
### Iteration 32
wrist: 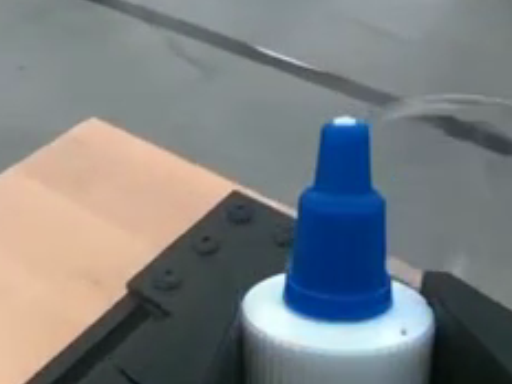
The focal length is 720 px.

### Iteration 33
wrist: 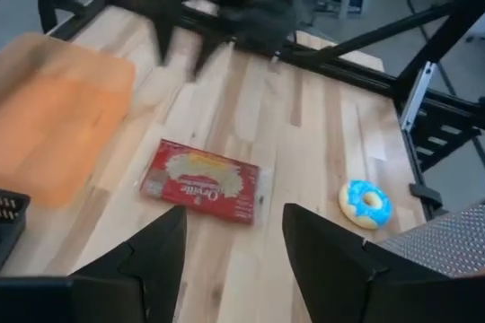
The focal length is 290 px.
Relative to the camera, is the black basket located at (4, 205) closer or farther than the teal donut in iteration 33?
closer
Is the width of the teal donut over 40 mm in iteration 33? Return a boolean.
true
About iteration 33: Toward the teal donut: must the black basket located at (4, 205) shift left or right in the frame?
right
